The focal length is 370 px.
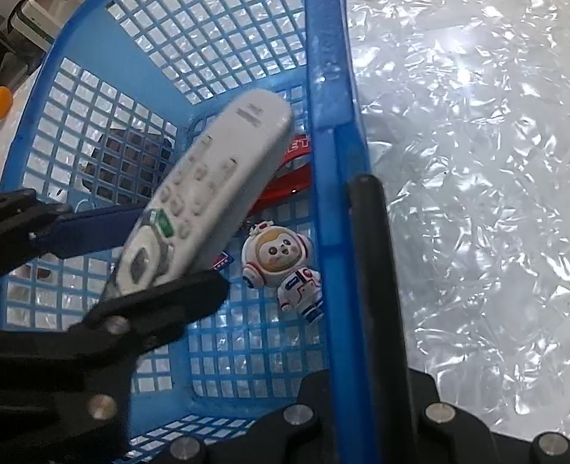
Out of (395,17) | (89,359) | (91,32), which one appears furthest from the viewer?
(395,17)

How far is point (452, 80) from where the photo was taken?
0.211 m

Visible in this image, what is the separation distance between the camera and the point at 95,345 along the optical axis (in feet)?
0.294

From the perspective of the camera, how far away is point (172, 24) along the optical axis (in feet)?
0.719

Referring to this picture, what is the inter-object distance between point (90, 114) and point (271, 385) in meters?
0.210

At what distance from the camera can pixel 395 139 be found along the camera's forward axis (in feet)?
0.712

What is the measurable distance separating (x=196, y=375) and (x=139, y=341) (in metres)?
0.144

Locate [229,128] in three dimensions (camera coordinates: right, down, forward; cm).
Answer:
(-2.2, -3.9, 13.6)

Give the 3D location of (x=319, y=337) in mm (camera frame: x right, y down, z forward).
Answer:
(19, 60, 202)

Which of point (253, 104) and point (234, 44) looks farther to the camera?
point (234, 44)

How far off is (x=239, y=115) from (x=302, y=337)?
0.129 metres

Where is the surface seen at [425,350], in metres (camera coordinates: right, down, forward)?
(0.073, 0.064, 0.178)

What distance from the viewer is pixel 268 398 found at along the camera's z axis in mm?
206

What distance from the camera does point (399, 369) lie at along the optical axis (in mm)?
57

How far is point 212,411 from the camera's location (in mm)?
215

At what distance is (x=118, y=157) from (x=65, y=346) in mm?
179

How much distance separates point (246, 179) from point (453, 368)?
142mm

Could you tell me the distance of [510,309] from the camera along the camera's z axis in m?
0.164

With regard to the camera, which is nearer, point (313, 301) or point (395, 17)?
point (313, 301)

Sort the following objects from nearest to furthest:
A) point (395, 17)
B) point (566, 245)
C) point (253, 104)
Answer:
1. point (253, 104)
2. point (566, 245)
3. point (395, 17)

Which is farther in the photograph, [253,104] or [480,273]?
[480,273]

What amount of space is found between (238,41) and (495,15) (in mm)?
192

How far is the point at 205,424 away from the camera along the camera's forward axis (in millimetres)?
203
